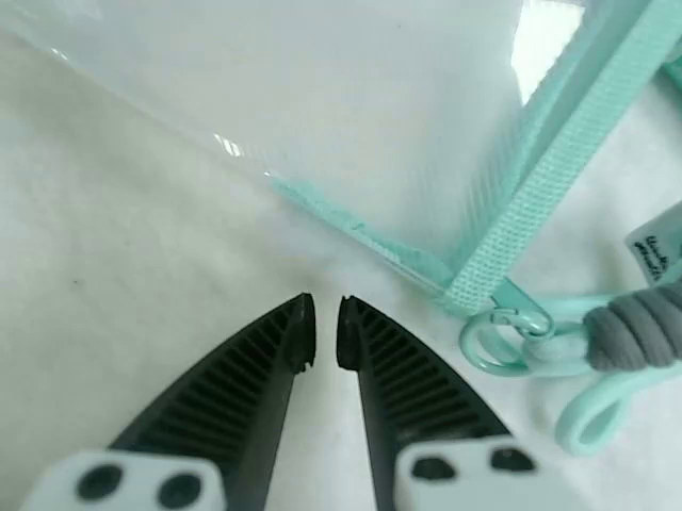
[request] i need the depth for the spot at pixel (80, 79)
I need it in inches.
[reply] 6.0 inches
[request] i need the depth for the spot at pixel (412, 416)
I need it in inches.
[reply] 3.6 inches
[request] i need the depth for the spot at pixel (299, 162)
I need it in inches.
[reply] 6.0 inches
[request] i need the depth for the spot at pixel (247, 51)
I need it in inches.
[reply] 6.2 inches
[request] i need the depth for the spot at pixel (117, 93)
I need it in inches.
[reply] 6.0 inches
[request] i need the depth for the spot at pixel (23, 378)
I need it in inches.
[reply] 5.5 inches
